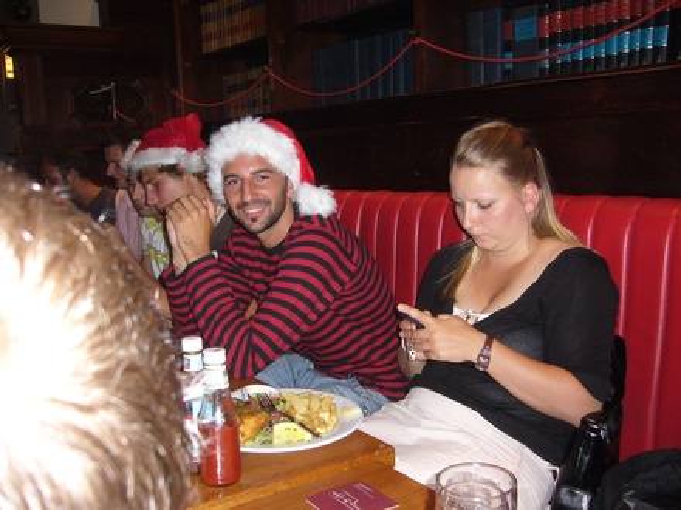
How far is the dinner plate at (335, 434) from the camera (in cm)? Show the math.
Opposite edges: (235, 402), (351, 402)
True span ≈ 20.2 cm
Apparent span = 351 − 235 = 116 px
Focal length ≈ 690 px
Distance = focal length × true span ÷ apparent span = 690 × 20.2 ÷ 116 = 120.2 cm
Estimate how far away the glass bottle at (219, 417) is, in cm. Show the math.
Opposite edges: (216, 347), (221, 486)
True span ≈ 20.2 cm
Apparent span = √((221 − 216)² + (486 − 347)²) = 139 px
Distance = focal length × true span ÷ apparent span = 690 × 20.2 ÷ 139 = 100.3 cm
